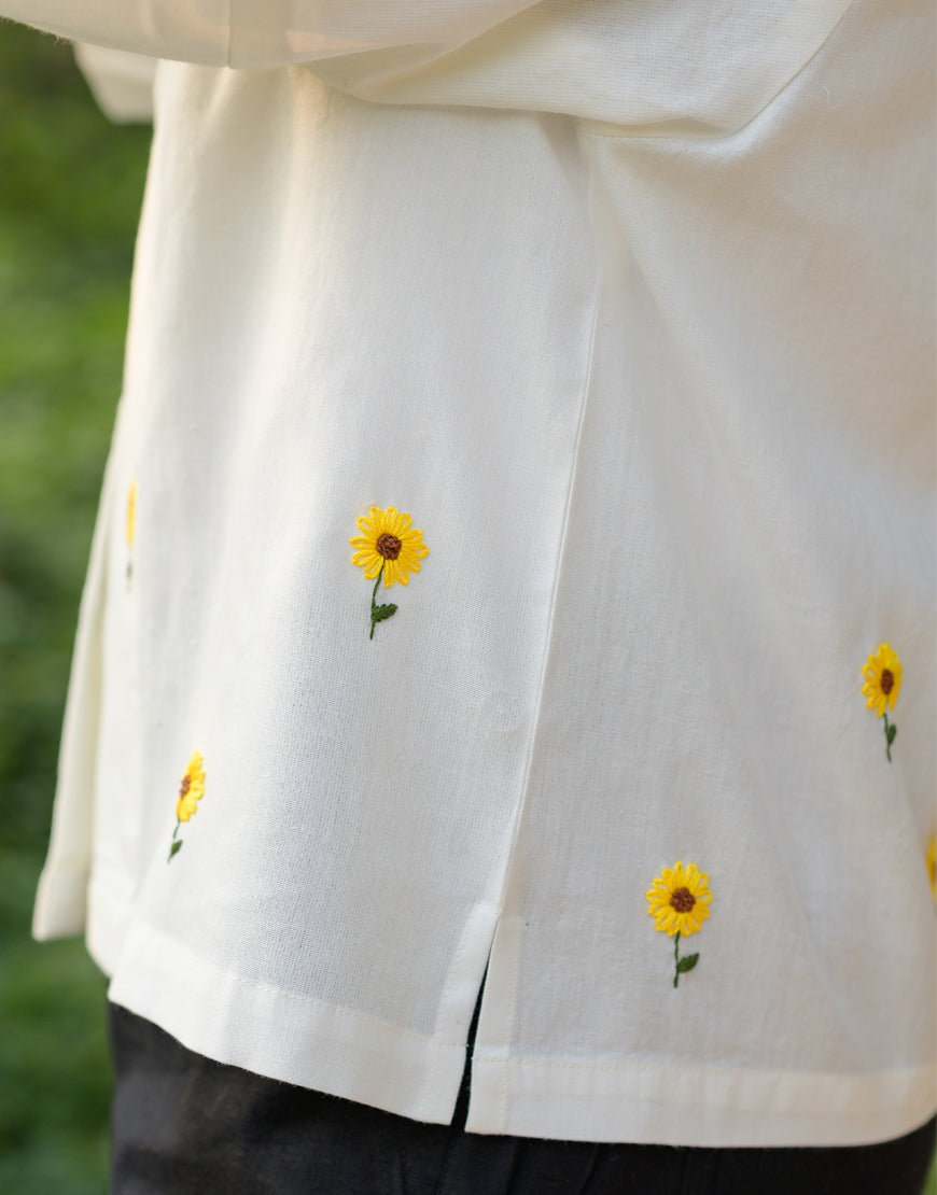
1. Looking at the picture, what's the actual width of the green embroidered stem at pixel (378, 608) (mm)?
About 10 millimetres, judging by the image.
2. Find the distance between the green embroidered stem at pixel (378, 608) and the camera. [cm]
It's 72.7 centimetres away.
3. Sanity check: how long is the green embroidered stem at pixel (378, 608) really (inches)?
About 1.2 inches.
